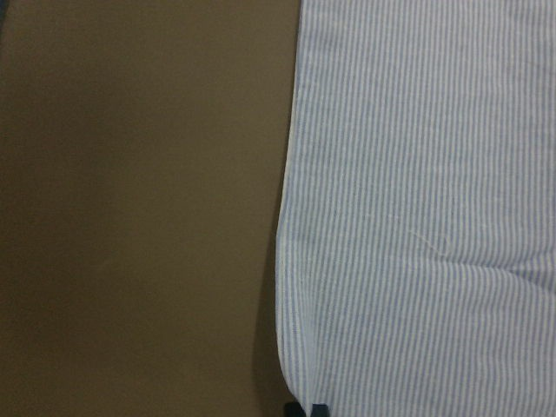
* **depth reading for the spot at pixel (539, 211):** 7.0 in
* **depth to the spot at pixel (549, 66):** 7.4 in
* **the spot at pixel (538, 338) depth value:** 6.7 in
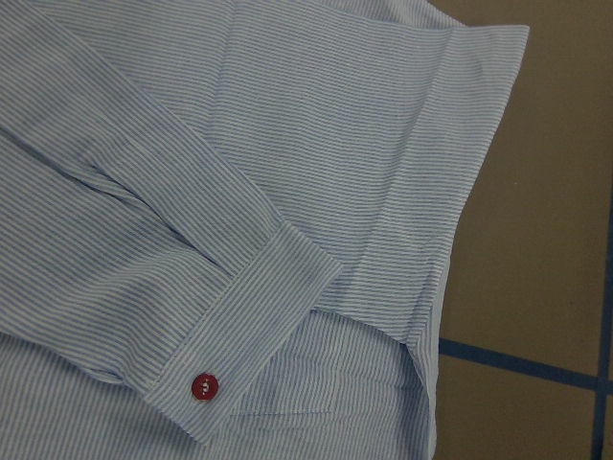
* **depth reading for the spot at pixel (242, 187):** 10.2 in
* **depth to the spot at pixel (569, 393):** 12.0 in
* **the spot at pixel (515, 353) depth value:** 11.7 in
